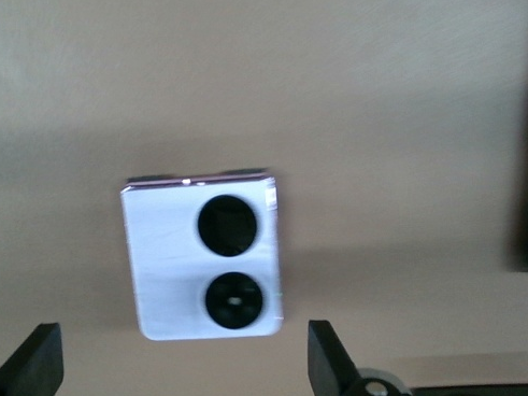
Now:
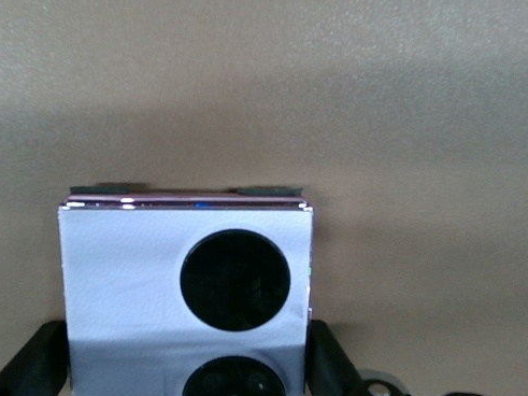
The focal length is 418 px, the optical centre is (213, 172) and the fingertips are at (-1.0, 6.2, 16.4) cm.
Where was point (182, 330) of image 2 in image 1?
[199, 258]
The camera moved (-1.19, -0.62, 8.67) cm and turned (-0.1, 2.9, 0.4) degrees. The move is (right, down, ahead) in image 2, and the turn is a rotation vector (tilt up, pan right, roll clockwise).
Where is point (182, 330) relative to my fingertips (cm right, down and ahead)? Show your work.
Same point in image 1: (199, 258)
Lens distortion: small
With the camera's turn undone = (199, 258) rotated by (0.1, -2.9, -0.4) degrees = (178, 258)
Disparity in y = 258 - 330 = -72 px
Pixels from centre = 258 - 172 = 86 px
Depth = (focal length * move down - pixels from centre * move ahead) / disparity = (418 * (-0.62) - 86 * 8.67) / (-72) = (-259.16 - 745.62) / (-72) = -1004.78 / (-72) = 14.0 cm
Right of the camera = (x - centre x) * depth / focal length = (182 - 213) * 14.0 / 418 = -1.0 cm
Down from the camera = (y - centre y) * depth / focal length = (330 - 172) * 14.0 / 418 = 5.3 cm
Offset = (right, down, depth) - fingertips = (-1.0, 5.3, 14.0) - (-1.0, 6.2, 16.4) = (0.0, -0.9, -2.4) cm
Would closing now pinch that exact spot? maybe
